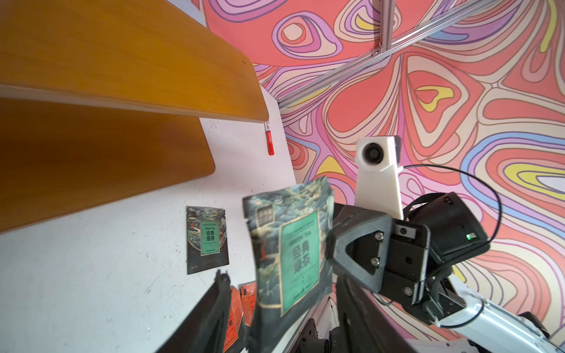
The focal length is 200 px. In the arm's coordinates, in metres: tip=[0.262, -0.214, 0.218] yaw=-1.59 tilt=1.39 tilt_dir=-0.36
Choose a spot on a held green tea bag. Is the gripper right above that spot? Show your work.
Held green tea bag: at (293, 253)
Spot straight below the gripper: (272, 286)
Offset right in the picture: about 0.006 m
Offset up in the picture: about 0.015 m
Picture right, in the arm's axes = (cos(yaw), sin(yaw)) = (cos(-1.59), sin(-1.59)) = (-0.019, -1.000)
Picture up, in the arm's axes = (-sin(yaw), cos(yaw)) = (1.000, -0.019)
Move = offset right * picture right + offset up * picture up = 0.006 * (-0.019, -1.000) + 0.015 * (1.000, -0.019) = (0.015, -0.006) m
Target = tip + move = (0.262, -0.214) + (0.015, -0.006) = (0.277, -0.220) m
Distance to move = sqrt(0.015^2 + (-0.006)^2) = 0.016 m
Lined up (within 0.02 m)? 0.016 < 0.02, so yes
